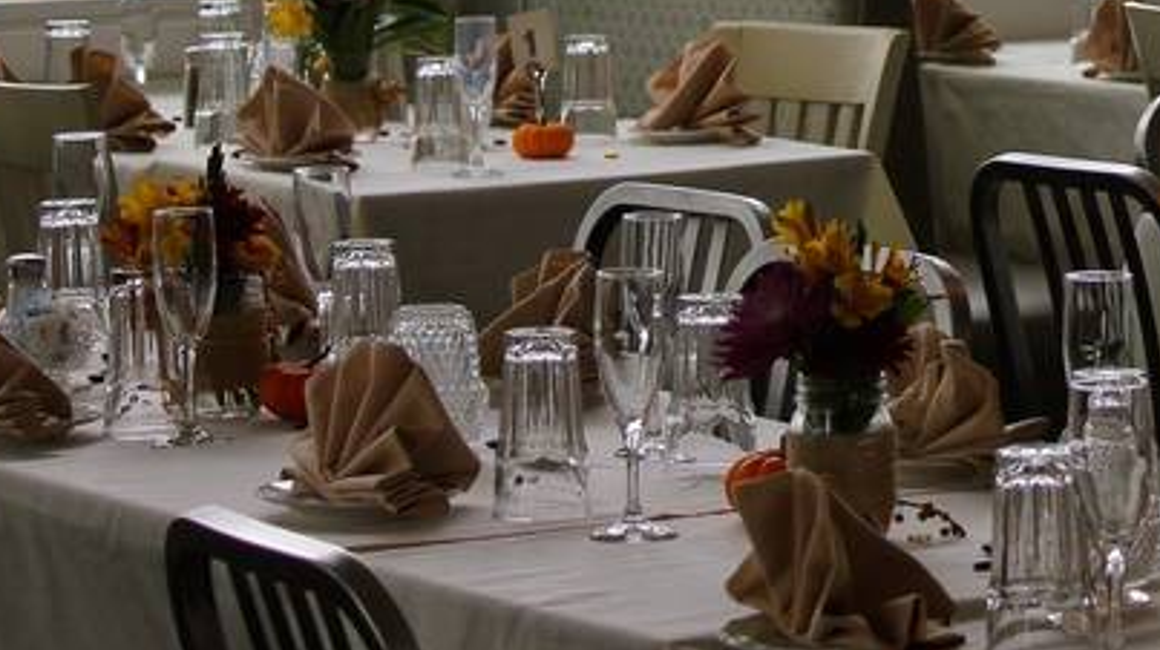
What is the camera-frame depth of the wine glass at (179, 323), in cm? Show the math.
Opposite edges: (182, 205), (182, 445)
Physical span across the view: about 23.8 cm
Span in the image = 445 - 205 = 240 px
Focal length: about 3770 px
Depth = focal length * physical span / span in the image = 3770 * 23.8 / 240 = 373.9 cm
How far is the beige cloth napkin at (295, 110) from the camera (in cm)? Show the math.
Opposite edges: (236, 122), (354, 122)
Physical span across the view: about 19.7 cm
Span in the image = 354 - 236 = 118 px
Depth = focal length * physical span / span in the image = 3770 * 19.7 / 118 = 629.4 cm
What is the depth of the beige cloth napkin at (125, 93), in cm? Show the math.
Opposite edges: (78, 47), (152, 150)
Physical span across the view: about 22.4 cm
Span in the image = sqrt((152 - 78)^2 + (150 - 47)^2) = 127 px
Depth = focal length * physical span / span in the image = 3770 * 22.4 / 127 = 664.9 cm
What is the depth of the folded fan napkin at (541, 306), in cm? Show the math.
Opposite edges: (584, 255), (584, 381)
Physical span across the view: about 13.6 cm
Span in the image = 381 - 255 = 126 px
Depth = focal length * physical span / span in the image = 3770 * 13.6 / 126 = 406.9 cm
